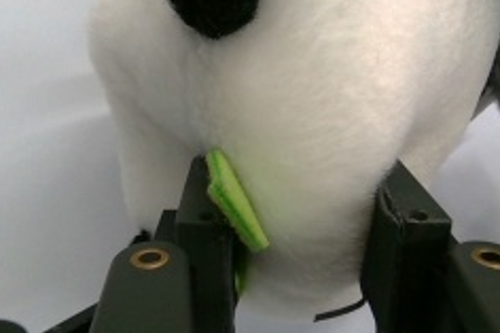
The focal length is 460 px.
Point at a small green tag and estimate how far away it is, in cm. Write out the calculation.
Position in the image: (227, 198)
Edges: (207, 155), (256, 252)
Size in pixels = √((256 - 207)² + (252 - 155)²) = 109 px
True size ≈ 2.1 cm
Depth = focal length × true size / size in pixels = 460 × 2.1 / 109 = 8.9 cm
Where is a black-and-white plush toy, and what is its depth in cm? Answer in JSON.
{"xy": [299, 28], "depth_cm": 9.7}
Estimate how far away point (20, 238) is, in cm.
15.6
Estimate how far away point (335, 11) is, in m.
0.097
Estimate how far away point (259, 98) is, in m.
0.098
